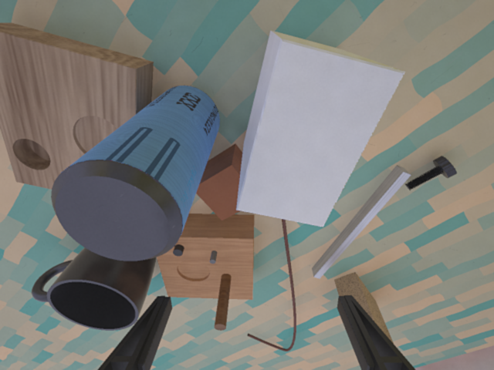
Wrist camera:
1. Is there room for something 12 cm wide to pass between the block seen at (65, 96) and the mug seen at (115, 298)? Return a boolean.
False
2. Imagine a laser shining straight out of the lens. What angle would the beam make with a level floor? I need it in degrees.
Around 57 deg
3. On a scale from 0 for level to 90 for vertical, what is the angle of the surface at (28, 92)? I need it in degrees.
Around 0 deg
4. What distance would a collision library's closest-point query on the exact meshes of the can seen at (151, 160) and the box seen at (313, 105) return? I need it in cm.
Around 2 cm
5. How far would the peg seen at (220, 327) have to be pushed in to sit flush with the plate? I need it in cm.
Around 5 cm
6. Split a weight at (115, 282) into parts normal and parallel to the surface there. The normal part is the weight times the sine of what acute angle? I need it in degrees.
Around 1 deg
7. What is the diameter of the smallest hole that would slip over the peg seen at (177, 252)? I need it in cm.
Around 1 cm
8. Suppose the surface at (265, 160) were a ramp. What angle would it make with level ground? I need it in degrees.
Around 0 deg
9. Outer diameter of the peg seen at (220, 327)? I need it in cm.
Around 1 cm
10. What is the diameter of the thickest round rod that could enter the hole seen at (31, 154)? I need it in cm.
Around 3 cm
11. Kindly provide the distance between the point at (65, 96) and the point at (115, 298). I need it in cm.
Around 23 cm
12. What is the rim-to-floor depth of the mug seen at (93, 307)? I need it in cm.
Around 7 cm
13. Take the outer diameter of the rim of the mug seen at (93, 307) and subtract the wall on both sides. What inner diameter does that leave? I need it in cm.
Around 8 cm
